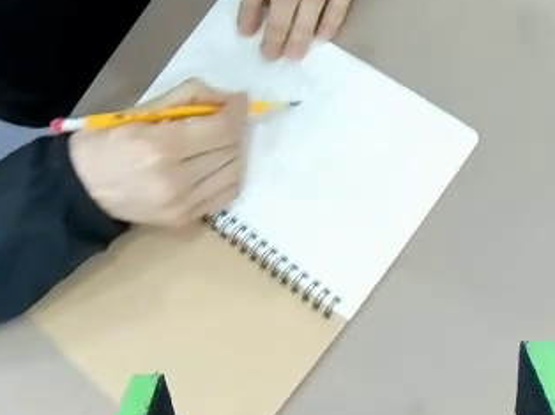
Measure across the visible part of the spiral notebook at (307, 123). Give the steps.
Actual size ≈ 14.5 cm
Edges: (225, 239), (354, 58)
Apparent size = √((354 - 225)² + (239 - 58)²) = 222 px
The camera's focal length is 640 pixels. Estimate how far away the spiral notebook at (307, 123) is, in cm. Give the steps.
Depth = focal length × actual size / apparent size = 640 × 14.5 / 222 = 41.8 cm
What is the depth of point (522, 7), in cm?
39.8
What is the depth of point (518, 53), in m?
0.39
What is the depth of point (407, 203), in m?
0.39
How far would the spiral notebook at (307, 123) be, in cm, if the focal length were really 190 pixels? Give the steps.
Depth = focal length × actual size / apparent size = 190 × 14.5 / 222 = 12.4 cm
